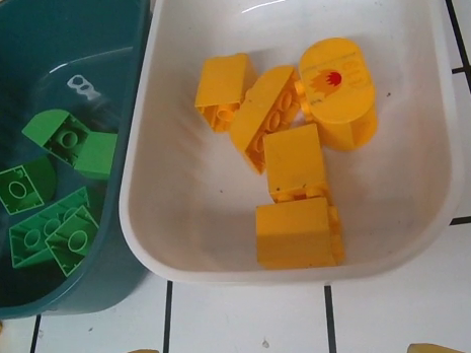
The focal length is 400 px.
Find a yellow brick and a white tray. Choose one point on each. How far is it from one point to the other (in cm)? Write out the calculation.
Yellow brick: at (299, 231), depth ≈ 20.5 cm
White tray: at (190, 194), depth ≈ 25.8 cm
Offset across the image ≈ 7.0 cm
Depth offset = 25.8 - 20.5 = 5.3 cm
Total distance = sqrt(offset across the image^2 + depth offset^2) = sqrt(7.0^2 + 5.3^2) = 8.8 cm
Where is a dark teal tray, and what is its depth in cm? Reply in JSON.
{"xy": [81, 24], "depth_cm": 31.6}
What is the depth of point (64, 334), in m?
0.261
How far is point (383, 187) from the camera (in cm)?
23.4
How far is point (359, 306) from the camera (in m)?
0.217
